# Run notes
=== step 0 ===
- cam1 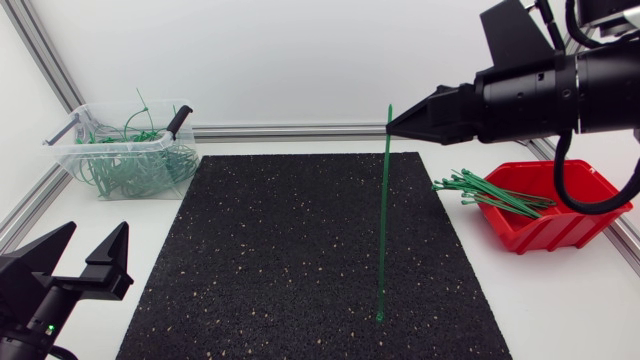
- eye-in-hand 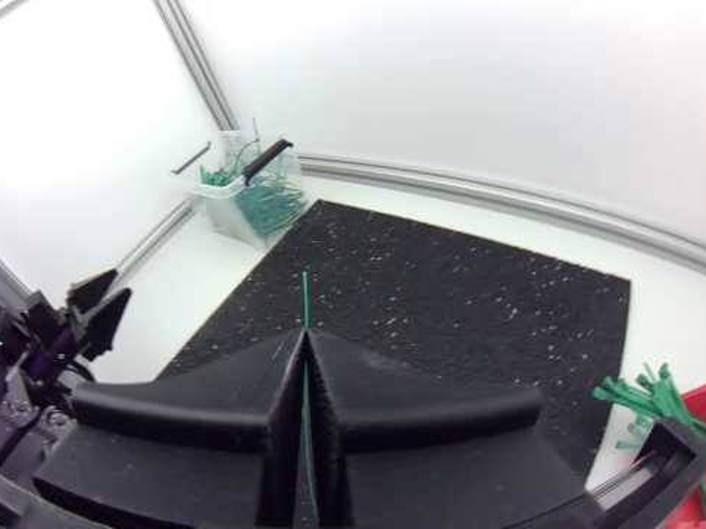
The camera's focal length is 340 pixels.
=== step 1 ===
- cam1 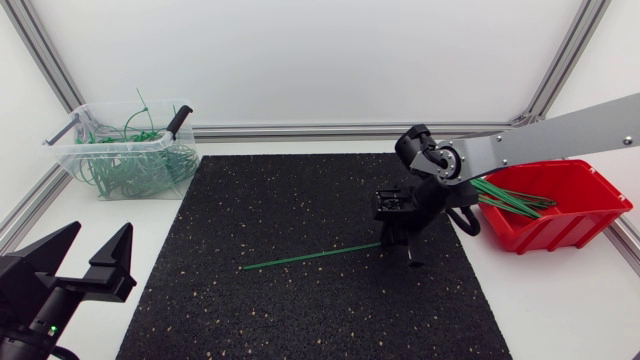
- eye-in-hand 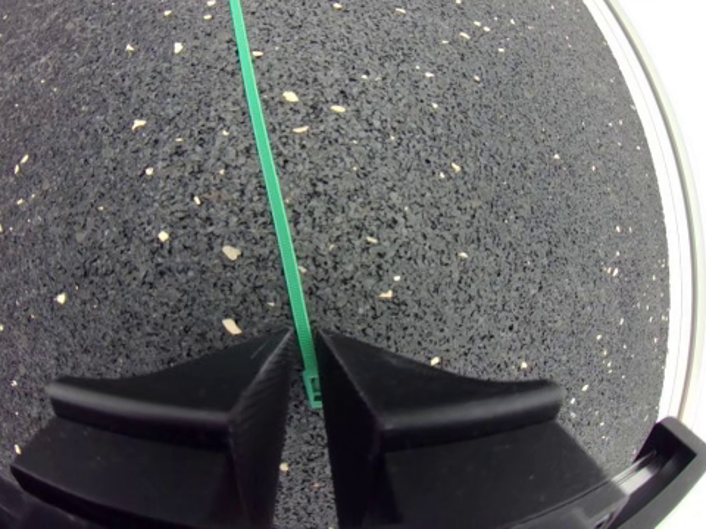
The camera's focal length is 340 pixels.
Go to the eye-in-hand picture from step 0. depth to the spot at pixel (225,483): 3.2 cm
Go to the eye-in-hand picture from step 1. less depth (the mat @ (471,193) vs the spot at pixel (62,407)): The spot at pixel (62,407)
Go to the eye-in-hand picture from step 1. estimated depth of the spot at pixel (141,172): 10.4 cm
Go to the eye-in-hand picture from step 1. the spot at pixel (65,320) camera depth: 9.3 cm
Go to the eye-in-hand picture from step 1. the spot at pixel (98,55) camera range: 9.9 cm
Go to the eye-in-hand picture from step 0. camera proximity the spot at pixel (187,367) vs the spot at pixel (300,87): The spot at pixel (187,367)
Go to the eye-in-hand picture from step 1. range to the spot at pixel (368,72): 12.9 cm
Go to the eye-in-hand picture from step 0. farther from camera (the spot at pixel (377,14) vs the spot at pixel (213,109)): The spot at pixel (213,109)
